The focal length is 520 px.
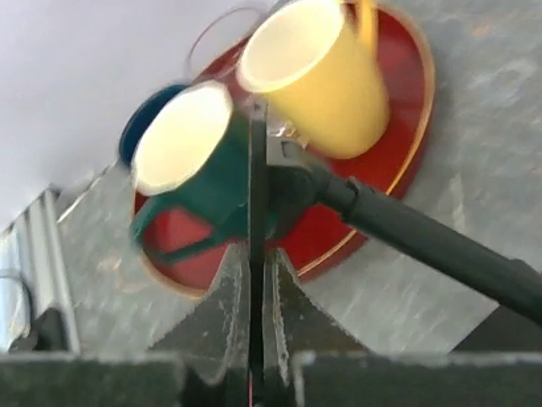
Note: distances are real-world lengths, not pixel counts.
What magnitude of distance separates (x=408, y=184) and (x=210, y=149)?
14.1 cm

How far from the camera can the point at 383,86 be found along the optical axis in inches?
15.17

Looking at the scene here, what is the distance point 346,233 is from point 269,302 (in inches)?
10.61

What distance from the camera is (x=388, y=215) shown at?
0.462 ft

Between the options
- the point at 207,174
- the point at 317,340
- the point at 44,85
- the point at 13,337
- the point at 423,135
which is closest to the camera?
the point at 317,340

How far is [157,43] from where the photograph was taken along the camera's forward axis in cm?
63.6

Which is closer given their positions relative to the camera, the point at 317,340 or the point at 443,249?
the point at 317,340

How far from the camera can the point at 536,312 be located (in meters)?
0.146

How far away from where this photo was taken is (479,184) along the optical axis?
0.334 meters

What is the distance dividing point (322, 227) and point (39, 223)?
42.9cm

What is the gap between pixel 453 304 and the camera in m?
0.305

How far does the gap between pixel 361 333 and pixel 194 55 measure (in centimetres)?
45.6

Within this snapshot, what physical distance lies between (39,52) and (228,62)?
0.222 metres

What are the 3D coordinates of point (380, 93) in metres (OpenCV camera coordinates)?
(0.080, -0.080, 0.376)

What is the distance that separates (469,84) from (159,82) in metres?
0.415

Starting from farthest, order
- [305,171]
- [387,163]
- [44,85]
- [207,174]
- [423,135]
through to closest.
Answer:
[44,85], [387,163], [423,135], [207,174], [305,171]

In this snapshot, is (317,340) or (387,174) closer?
(317,340)

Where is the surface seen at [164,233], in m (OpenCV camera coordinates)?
(-0.099, 0.028, 0.488)

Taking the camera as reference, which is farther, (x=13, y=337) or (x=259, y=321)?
(x=13, y=337)

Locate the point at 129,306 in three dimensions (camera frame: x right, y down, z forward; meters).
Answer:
(-0.128, 0.093, 0.470)

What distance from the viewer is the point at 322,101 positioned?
1.117 ft

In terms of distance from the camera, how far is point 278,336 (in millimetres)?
85

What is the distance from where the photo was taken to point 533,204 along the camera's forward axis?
1.008ft
